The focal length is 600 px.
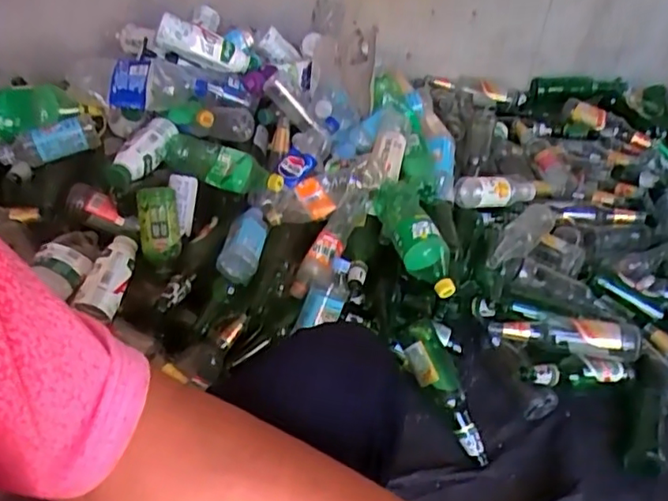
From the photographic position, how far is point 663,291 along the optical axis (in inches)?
52.09

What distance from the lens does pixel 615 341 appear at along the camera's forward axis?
1065 millimetres

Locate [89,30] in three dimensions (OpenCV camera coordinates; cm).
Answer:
(-52.9, -47.6, 128.9)

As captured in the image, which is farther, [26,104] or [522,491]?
[26,104]

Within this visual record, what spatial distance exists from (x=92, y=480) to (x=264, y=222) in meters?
0.76

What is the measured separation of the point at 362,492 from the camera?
0.35 m

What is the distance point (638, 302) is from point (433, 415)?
0.49 m

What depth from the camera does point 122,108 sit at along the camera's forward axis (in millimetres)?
1125

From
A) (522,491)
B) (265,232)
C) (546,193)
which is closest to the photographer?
(522,491)

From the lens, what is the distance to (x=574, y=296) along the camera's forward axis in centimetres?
121.2

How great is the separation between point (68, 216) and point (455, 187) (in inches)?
29.46

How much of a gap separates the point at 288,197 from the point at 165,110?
0.29 m

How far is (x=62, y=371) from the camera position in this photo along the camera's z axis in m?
0.33

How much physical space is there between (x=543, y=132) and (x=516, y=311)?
631 millimetres

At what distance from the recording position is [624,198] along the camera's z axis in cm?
143.2

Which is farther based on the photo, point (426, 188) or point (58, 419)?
point (426, 188)

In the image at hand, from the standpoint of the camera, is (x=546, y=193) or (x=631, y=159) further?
(x=631, y=159)

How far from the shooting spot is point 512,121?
1.60 meters

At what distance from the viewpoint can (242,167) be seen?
1.07 meters

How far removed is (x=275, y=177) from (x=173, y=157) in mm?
211

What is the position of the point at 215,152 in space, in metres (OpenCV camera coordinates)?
(-0.219, -0.180, 1.099)

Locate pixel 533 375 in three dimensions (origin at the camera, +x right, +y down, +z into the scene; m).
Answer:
(0.338, 0.212, 1.011)

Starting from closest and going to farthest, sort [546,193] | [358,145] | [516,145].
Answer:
[358,145] → [546,193] → [516,145]
